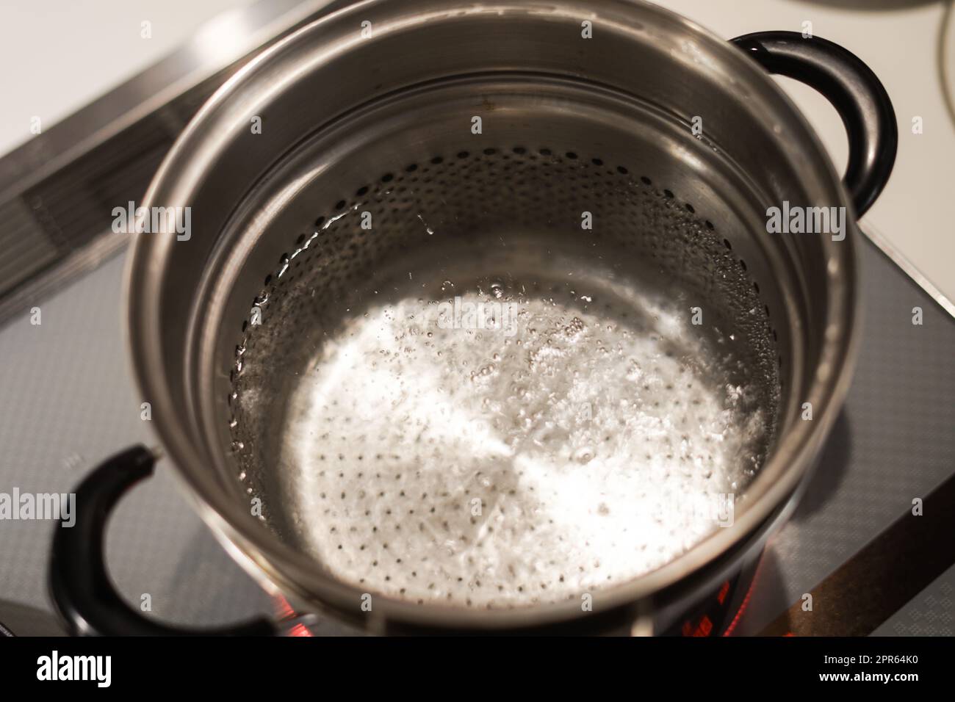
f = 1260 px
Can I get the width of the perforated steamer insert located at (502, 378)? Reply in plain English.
Somewhere near 21.2 cm.
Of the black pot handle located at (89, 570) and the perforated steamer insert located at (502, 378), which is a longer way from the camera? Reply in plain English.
The perforated steamer insert is the farther one.
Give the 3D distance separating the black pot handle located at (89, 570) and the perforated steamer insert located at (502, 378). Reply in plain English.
Somewhere around 17.6 cm.
